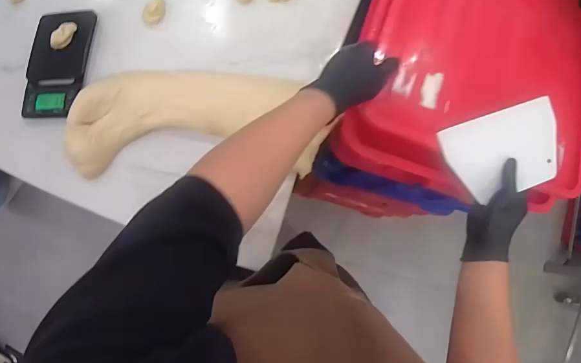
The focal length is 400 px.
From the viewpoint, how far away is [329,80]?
0.517 m

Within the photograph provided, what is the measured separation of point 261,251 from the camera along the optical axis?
24.28 inches

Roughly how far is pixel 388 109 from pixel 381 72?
0.054m

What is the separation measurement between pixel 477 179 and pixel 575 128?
0.819ft

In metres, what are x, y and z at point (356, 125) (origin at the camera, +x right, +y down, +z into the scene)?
(0.093, -0.080, 0.563)

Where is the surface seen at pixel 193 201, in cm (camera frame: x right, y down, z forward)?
(-9.8, 1.9, 38.9)

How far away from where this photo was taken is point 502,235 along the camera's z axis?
483mm

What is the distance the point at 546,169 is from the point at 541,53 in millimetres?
238

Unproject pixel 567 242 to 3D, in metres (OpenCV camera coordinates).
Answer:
(1.355, 0.319, 1.619)

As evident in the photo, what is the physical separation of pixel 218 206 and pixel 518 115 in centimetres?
43.7

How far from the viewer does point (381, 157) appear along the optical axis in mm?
589

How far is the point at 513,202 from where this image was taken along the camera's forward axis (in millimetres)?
491

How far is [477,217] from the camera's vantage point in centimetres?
52.1

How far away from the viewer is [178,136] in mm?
619

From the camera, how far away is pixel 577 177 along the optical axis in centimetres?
55.1

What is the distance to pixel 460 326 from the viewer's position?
0.480 meters
